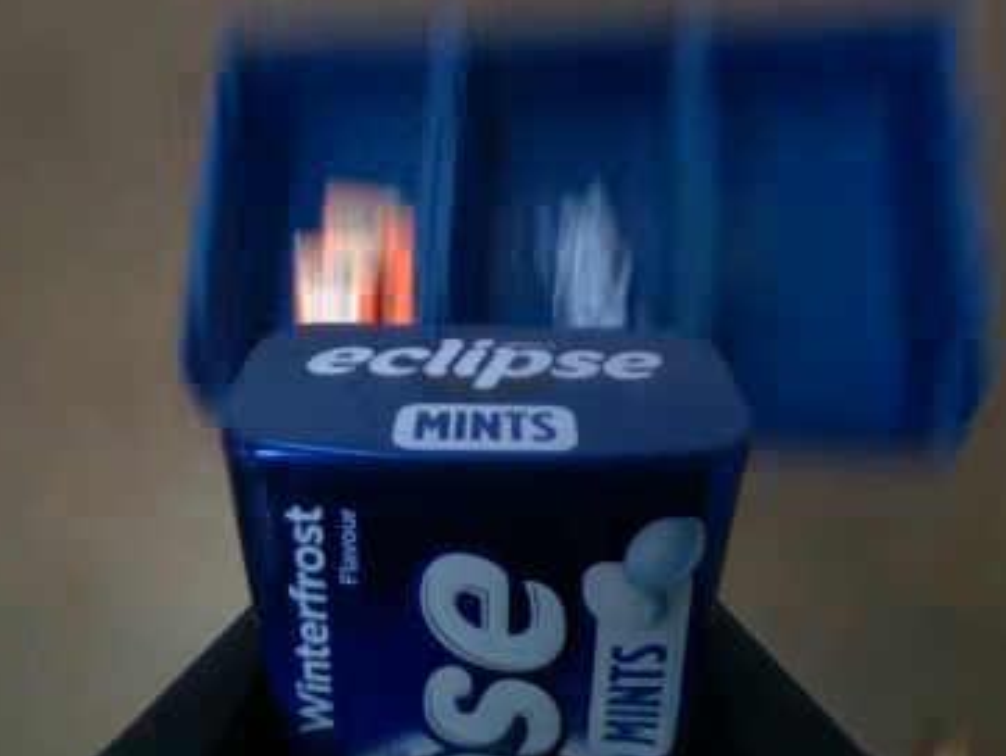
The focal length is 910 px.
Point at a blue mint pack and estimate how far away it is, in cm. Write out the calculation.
Position in the image: (484, 473)
Endpoints: (248, 567), (721, 567)
Size in pixels = 721 - 248 = 473 px
True size: about 3.2 cm
Depth = focal length * true size / size in pixels = 910 * 3.2 / 473 = 6.2 cm
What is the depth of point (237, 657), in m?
0.068
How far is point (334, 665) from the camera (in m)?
0.064
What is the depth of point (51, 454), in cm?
41.3
